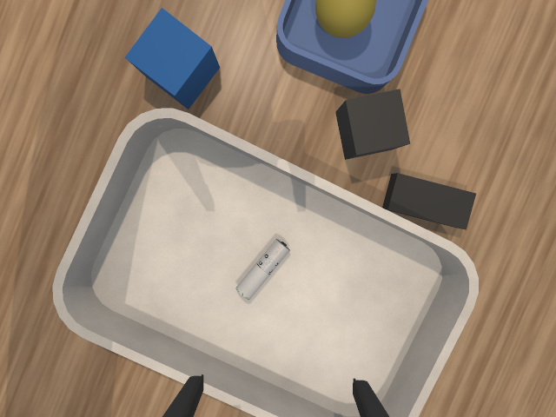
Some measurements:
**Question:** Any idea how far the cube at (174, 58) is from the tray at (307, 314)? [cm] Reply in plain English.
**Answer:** 21.4 cm or so.

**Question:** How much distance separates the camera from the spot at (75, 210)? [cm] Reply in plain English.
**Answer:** Around 28.6 cm.

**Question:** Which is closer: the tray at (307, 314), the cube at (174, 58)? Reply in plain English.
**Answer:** The cube is in front.

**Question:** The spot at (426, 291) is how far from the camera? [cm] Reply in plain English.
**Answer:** Around 29.3 cm.

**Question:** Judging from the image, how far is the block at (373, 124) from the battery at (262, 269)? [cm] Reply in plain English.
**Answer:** ~13.2 cm

